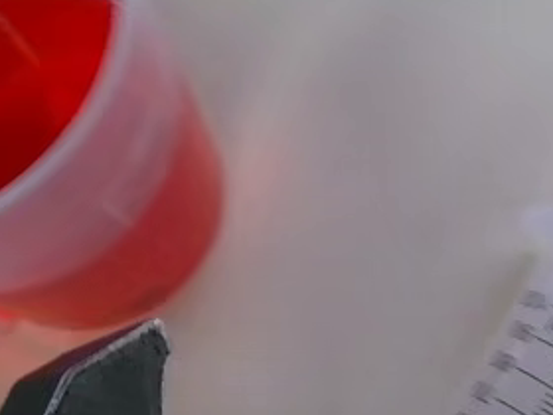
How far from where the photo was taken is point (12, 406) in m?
0.075

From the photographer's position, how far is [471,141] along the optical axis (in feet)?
0.738

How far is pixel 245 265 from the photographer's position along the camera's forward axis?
0.220 m

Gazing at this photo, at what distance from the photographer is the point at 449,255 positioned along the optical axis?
0.211 metres

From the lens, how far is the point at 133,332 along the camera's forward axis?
0.316 ft

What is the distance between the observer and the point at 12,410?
75 millimetres

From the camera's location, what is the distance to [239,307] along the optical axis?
21.6cm
